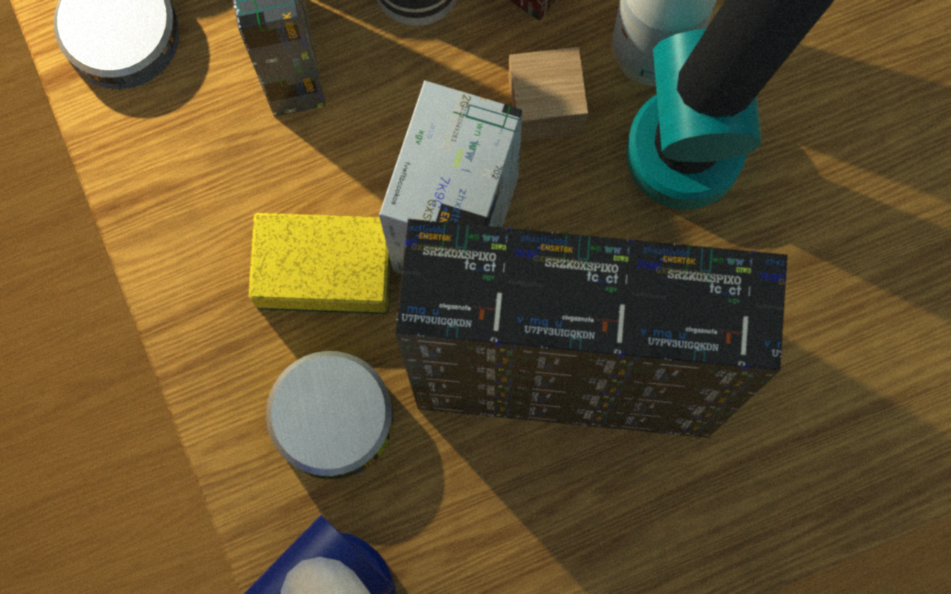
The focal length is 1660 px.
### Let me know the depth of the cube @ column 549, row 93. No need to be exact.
115 centimetres

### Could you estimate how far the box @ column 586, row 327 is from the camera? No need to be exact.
87 centimetres

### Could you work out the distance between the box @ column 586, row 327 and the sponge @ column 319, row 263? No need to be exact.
32 centimetres

